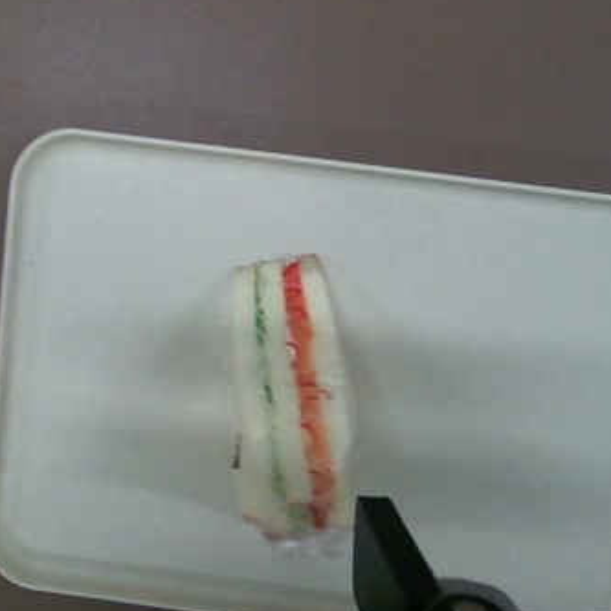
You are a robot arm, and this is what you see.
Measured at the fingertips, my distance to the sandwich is 18 cm.
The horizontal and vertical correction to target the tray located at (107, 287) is 4 cm to the left and 1 cm up.
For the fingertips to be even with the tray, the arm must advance 24 cm.
